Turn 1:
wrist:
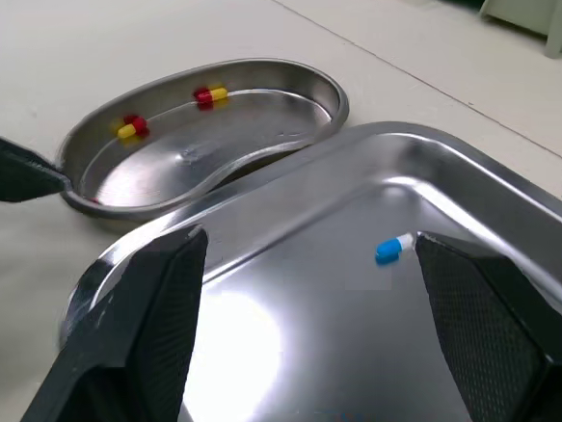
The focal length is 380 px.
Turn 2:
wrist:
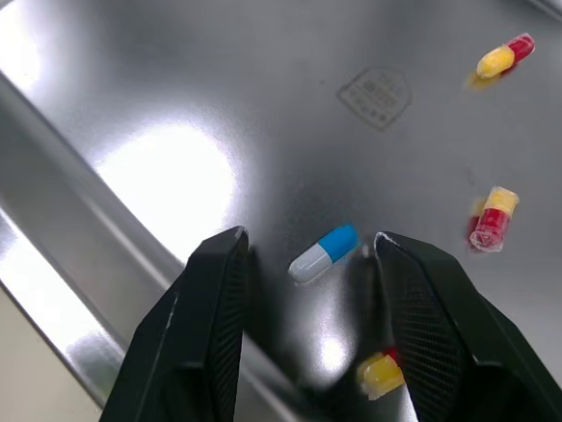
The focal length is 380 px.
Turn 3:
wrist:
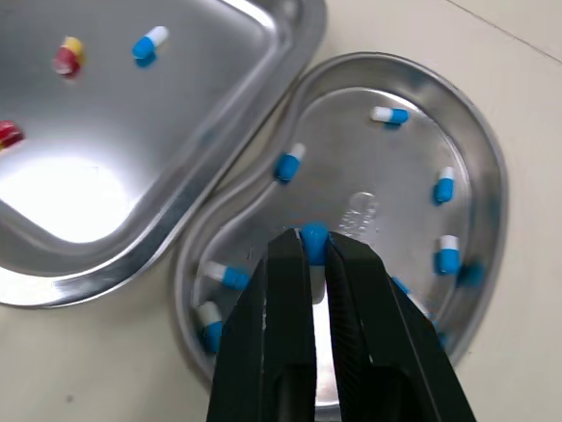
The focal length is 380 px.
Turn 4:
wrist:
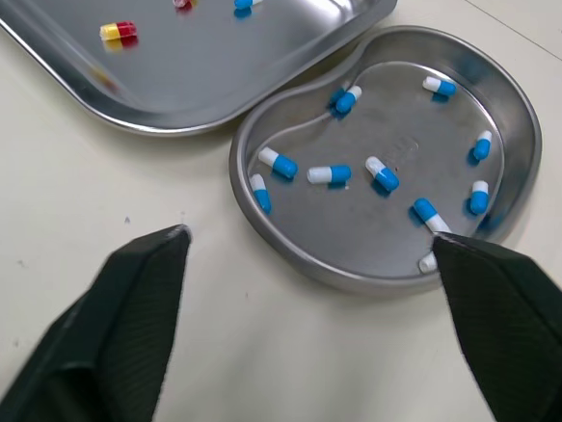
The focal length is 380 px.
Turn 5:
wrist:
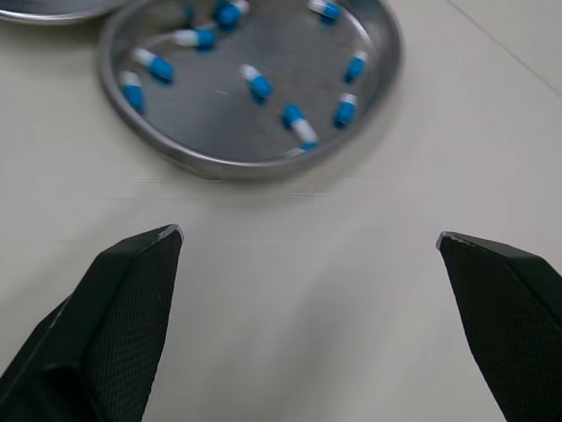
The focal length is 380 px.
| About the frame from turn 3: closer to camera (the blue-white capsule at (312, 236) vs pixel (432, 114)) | the blue-white capsule at (312, 236) |
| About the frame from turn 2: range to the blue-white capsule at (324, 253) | 11cm |
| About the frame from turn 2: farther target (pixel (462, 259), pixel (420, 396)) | pixel (462, 259) |
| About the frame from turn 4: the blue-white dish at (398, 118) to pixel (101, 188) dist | 16cm |
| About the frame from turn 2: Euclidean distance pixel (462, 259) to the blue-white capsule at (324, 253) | 4cm |
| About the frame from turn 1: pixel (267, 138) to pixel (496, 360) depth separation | 18cm |
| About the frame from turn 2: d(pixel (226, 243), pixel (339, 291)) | 4cm |
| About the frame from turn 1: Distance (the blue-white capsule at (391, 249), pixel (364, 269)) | 2cm |
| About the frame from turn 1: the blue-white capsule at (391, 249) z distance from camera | 19cm |
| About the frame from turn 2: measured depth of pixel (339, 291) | 11cm |
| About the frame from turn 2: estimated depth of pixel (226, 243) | 10cm |
